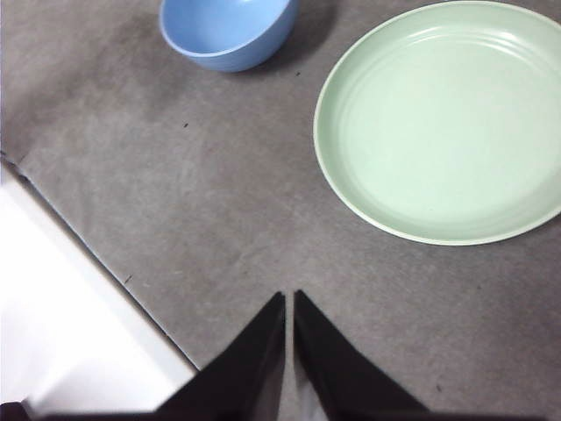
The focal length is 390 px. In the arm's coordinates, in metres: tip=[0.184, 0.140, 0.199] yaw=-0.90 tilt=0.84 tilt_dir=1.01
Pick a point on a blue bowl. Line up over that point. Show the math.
Blue bowl: pixel (229, 31)
Where the gripper would land: (374, 347)
Offset right in the picture ≈ -0.121 m
Offset up in the picture ≈ 0.313 m
Picture right, in the arm's axes = (cos(yaw), sin(yaw)) = (cos(-0.90), sin(-0.90)) = (0.622, -0.783)
Picture up, in the arm's axes = (-sin(yaw), cos(yaw)) = (0.783, 0.622)
Move = offset right × picture right + offset up × picture up = -0.121 × (0.622, -0.783) + 0.313 × (0.783, 0.622) = (0.170, 0.289) m
Goal = tip + move = (0.184, 0.140) + (0.170, 0.289) = (0.354, 0.429) m
Length of the move = √(0.170² + 0.289²) = 0.335 m
Lined up before moving (within 0.02 m)? 0.335 ≥ 0.02, so no
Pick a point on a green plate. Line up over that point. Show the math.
Green plate: pixel (443, 119)
Where the gripper would land: (374, 347)
Offset right in the picture ≈ 0.068 m
Offset up in the picture ≈ 0.169 m
Picture right, in the arm's axes = (cos(yaw), sin(yaw)) = (cos(-0.90), sin(-0.90)) = (0.622, -0.783)
Picture up, in the arm's axes = (-sin(yaw), cos(yaw)) = (0.783, 0.622)
Move = offset right × picture right + offset up × picture up = 0.068 × (0.622, -0.783) + 0.169 × (0.783, 0.622) = (0.175, 0.052) m
Goal = tip + move = (0.184, 0.140) + (0.175, 0.052) = (0.359, 0.192) m
Length of the move = √(0.175² + 0.052²) = 0.183 m
Lined up before moving (within 0.02 m)? 0.183 ≥ 0.02, so no
